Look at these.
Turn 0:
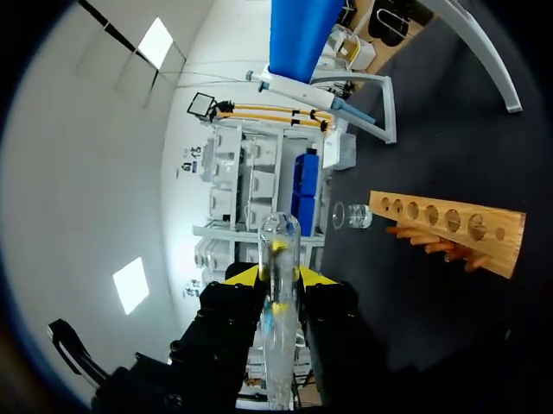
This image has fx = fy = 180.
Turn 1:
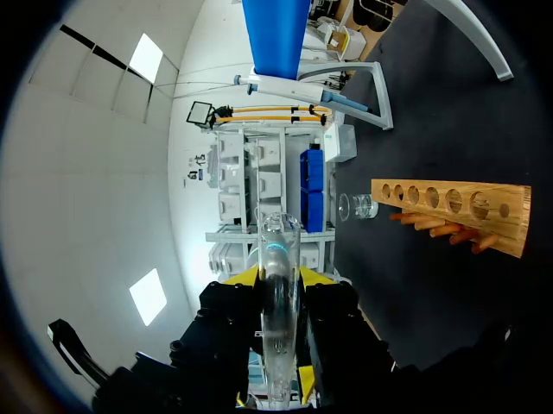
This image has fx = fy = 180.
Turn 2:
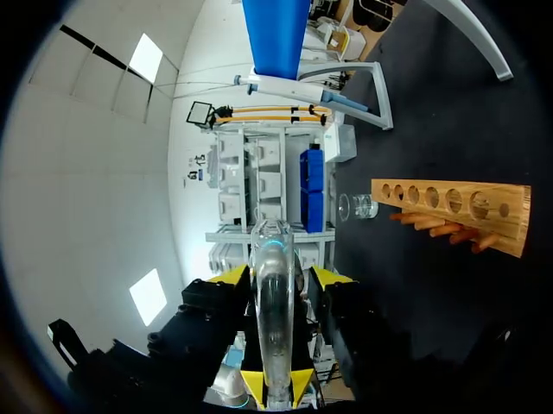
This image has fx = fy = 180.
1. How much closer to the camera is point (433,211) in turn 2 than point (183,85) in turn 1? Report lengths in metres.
2.05 m
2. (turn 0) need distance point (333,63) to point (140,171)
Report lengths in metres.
3.10 m
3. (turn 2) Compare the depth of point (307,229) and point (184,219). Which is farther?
point (184,219)
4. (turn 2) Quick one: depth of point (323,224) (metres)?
1.86 m
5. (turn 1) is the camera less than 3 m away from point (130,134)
yes
